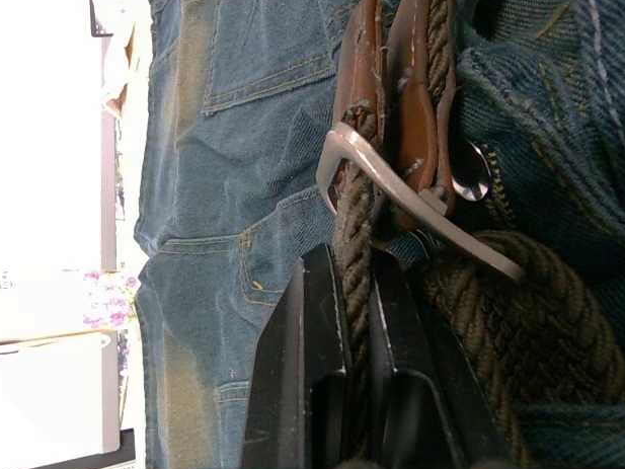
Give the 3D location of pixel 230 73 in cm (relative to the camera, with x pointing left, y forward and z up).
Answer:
(5.0, 24.1, 9.8)

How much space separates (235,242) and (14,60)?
88.1cm

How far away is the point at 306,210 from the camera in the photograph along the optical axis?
0.511 feet

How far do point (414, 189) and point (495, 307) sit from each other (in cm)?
2.6

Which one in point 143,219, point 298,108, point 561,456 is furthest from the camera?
point 143,219

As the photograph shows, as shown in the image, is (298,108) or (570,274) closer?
(570,274)

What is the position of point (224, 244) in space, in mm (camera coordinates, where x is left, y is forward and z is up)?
(51, 231, -6)

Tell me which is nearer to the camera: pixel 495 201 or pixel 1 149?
pixel 495 201

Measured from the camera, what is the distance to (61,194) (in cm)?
74.3

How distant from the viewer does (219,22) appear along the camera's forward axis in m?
0.263

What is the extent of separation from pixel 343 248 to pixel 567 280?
0.040m

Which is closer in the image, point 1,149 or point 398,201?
point 398,201

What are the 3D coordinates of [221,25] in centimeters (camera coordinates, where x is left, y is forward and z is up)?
(6.0, 26.0, 13.7)

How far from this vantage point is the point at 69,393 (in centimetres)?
63.9

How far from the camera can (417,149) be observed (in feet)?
0.251

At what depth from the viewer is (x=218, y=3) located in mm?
267

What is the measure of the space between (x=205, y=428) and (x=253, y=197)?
164mm

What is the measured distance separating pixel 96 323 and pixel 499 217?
1.436ft

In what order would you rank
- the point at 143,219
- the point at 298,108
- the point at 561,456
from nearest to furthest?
the point at 561,456, the point at 298,108, the point at 143,219

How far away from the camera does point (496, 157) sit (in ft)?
0.273

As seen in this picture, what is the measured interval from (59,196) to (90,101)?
22.7cm

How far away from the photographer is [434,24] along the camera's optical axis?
3.33 inches

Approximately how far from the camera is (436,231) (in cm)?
7.2
